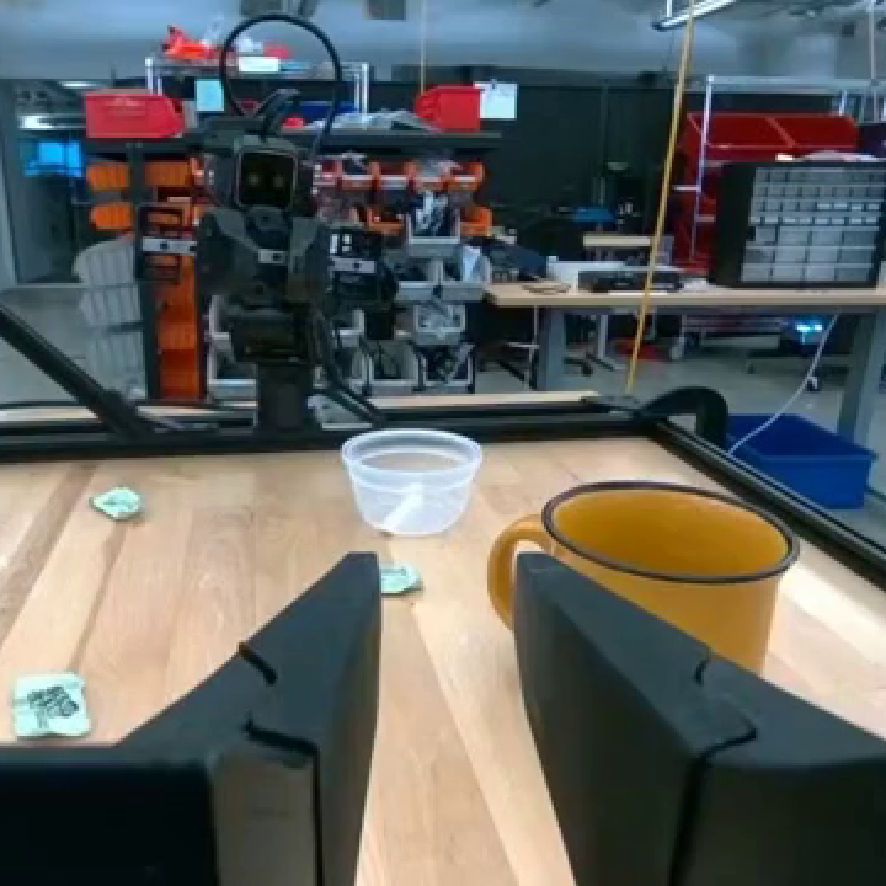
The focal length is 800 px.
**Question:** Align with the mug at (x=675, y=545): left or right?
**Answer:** It's right for the mug at (x=675, y=545).

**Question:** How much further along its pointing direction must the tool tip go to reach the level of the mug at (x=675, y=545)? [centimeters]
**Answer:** 27.1 centimeters more.

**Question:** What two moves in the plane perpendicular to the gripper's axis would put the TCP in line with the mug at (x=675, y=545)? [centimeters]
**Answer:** Move the gripper 14.9 centimeters to the right and 13.6 centimeters down.

